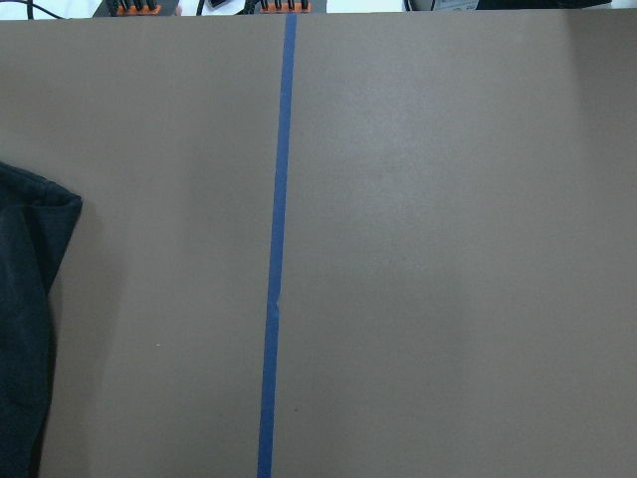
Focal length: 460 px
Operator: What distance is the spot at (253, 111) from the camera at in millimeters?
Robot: 403 millimeters
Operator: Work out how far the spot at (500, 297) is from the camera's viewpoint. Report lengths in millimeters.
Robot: 349 millimeters
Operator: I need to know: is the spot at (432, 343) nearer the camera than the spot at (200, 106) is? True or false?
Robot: true
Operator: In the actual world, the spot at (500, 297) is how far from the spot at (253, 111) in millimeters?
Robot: 256 millimeters
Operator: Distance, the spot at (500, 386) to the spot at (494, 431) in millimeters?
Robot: 31 millimeters
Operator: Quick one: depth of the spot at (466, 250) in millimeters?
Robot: 360 millimeters
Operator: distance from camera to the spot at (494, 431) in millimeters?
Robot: 323 millimeters
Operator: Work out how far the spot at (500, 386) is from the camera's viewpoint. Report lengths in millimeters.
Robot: 331 millimeters
